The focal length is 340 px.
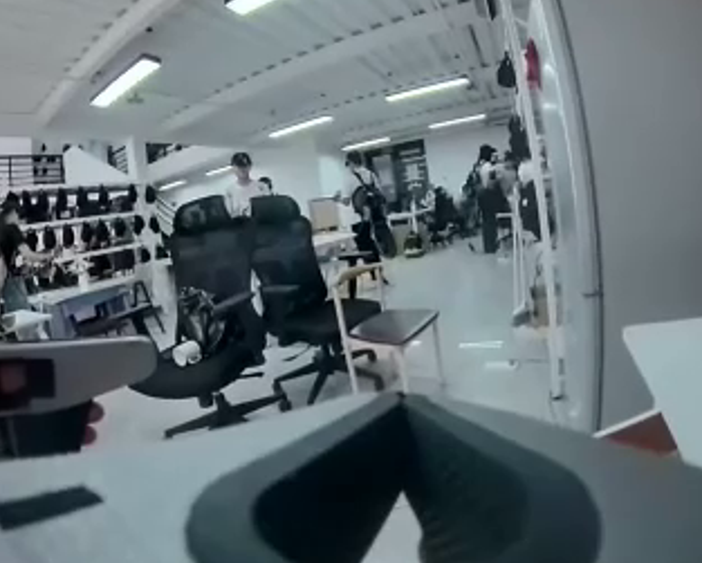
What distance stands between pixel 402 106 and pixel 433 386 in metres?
3.494

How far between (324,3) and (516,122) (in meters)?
1.995

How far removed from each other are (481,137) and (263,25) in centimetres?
281.8

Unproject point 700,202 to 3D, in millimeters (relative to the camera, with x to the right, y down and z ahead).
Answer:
(862, -170, 561)

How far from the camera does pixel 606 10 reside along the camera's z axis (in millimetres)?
530

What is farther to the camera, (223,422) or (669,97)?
(223,422)

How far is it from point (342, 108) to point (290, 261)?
2.962 m

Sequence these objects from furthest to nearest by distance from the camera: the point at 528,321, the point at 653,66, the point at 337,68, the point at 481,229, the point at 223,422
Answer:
1. the point at 481,229
2. the point at 337,68
3. the point at 528,321
4. the point at 223,422
5. the point at 653,66

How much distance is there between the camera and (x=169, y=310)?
4591 mm

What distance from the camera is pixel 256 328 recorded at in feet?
5.012

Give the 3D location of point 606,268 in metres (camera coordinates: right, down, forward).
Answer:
(0.647, -0.018, 0.718)

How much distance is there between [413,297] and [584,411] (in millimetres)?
2420

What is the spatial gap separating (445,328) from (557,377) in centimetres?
110.0

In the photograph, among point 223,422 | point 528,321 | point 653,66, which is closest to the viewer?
point 653,66

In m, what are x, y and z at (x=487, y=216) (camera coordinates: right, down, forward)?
(1.652, -0.774, 3.834)

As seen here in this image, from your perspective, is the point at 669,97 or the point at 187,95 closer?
the point at 669,97

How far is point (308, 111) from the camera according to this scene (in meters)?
4.056

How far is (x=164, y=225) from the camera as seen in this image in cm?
464.4

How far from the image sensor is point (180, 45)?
2558 mm

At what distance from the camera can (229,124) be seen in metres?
4.015

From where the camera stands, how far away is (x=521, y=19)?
110.4 cm

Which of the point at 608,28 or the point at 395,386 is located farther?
the point at 395,386

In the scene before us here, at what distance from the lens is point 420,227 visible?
425.6 centimetres
